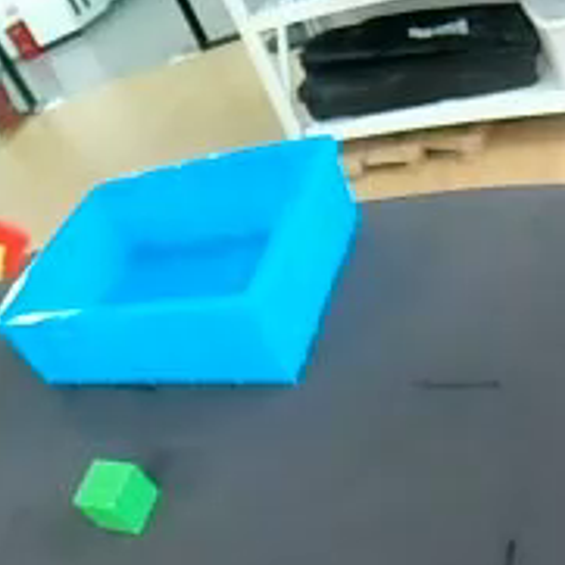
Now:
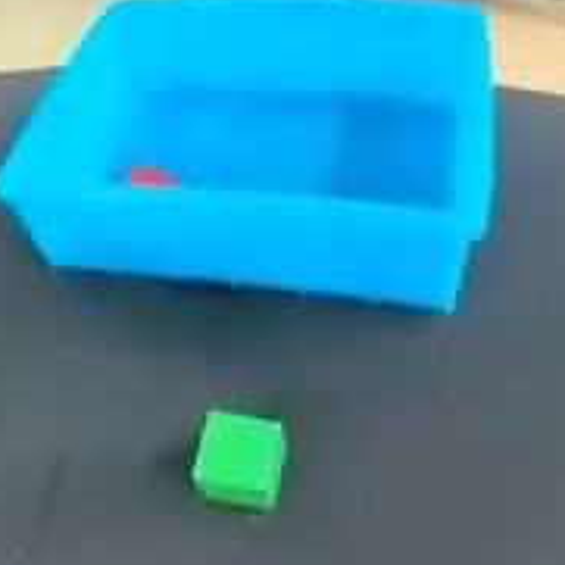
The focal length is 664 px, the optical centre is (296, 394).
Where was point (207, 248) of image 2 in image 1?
[125, 354]
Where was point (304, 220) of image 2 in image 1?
[159, 320]
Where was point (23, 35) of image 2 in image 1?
hidden
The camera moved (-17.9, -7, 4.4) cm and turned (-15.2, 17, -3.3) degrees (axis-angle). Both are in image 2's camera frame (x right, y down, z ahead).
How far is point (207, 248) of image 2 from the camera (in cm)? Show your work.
Same point in image 1: (125, 354)
Lens distortion: small
Corrected for the turn = (125, 354) rotated by (15.2, -17, 3.3) degrees = (-121, 131)
Parallax in x = -121 − 207 = -328 px
Pixels from centre = -121 − 296 = -417 px
Depth = (focal length × move right − pixels from centre × move ahead) ÷ parallax = (664 × (-17.9) − (-417) × 4.4) ÷ (-328) = (-11885.6 − (-1834.8)) ÷ (-328) = -10050.8 ÷ (-328) = 30.6 cm
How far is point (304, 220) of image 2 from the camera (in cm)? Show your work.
Same point in image 1: (159, 320)
Lens distortion: small
Corrected for the turn = (159, 320) rotated by (15.2, -17, 3.3) degrees = (-77, 93)
Parallax in x = -77 − 304 = -381 px
Pixels from centre = -77 − 296 = -373 px
Depth = (focal length × move right − pixels from centre × move ahead) ÷ parallax = (664 × (-17.9) − (-373) × 4.4) ÷ (-381) = (-11885.6 − (-1641.2)) ÷ (-381) = -10244.4 ÷ (-381) = 26.9 cm
